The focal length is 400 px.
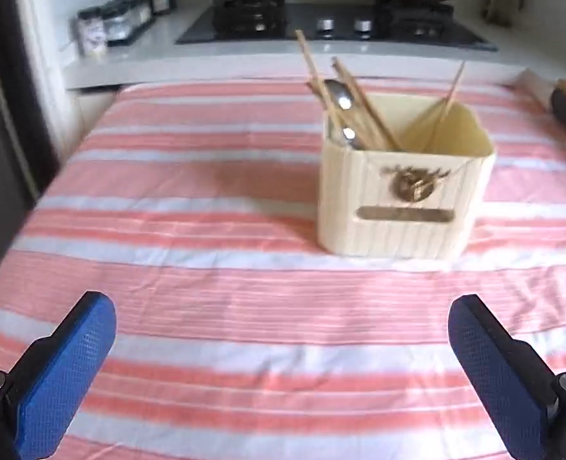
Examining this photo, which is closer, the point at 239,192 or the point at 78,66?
the point at 239,192

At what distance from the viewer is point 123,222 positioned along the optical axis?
0.432 m

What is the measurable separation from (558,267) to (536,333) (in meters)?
0.104

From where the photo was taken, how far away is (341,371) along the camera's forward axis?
30.7 centimetres

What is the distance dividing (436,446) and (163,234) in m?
0.336

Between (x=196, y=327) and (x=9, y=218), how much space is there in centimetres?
89.9

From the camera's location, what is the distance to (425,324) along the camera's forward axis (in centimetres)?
33.4

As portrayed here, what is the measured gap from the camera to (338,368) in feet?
1.012

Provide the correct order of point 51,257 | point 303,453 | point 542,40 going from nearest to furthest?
point 303,453, point 51,257, point 542,40

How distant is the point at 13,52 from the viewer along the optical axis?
61.4 cm

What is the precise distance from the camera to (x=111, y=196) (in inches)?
18.51

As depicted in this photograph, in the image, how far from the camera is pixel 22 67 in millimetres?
638

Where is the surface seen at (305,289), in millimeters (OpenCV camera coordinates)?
(21, 56, 370)

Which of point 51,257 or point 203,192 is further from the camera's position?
point 203,192

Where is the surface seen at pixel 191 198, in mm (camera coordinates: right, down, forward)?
(-109, -36, 466)

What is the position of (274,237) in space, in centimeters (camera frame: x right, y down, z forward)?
(-0.8, 0.8, 42.0)

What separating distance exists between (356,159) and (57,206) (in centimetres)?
37.8

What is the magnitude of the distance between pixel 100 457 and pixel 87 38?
816mm

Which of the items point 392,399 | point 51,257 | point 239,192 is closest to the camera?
point 392,399

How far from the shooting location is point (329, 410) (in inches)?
11.05

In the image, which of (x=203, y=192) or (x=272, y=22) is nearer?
(x=203, y=192)

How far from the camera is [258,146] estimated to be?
55.5cm

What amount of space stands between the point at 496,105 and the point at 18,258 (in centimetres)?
81.9
